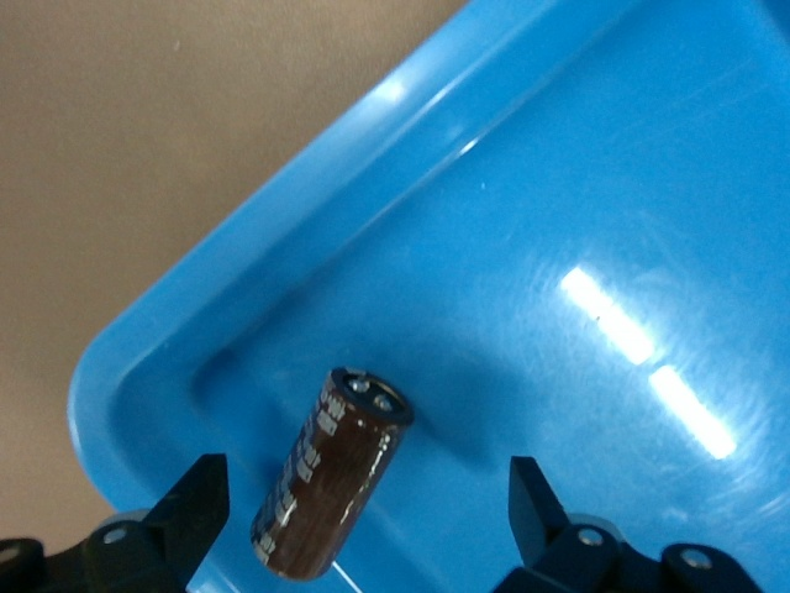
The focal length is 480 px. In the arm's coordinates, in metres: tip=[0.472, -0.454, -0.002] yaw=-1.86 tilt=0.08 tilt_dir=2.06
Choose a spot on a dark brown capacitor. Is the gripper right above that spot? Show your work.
Dark brown capacitor: pixel (330, 475)
Going straight down, the gripper lands at: (368, 482)
Gap right in the picture ≈ -0.007 m
Gap up in the picture ≈ 0.017 m
Picture right, in the arm's axes = (cos(yaw), sin(yaw)) = (cos(-1.86), sin(-1.86)) = (-0.285, -0.958)
Picture up, in the arm's axes = (-sin(yaw), cos(yaw)) = (0.958, -0.285)
Move = gap right × picture right + gap up × picture up = -0.007 × (-0.285, -0.958) + 0.017 × (0.958, -0.285) = (0.018, 0.002) m
Goal = tip + move = (0.472, -0.454) + (0.018, 0.002) = (0.490, -0.452) m
Distance to move = √(0.018² + 0.002²) = 0.018 m
Lined up (within 0.02 m)? 0.018 < 0.02, so yes
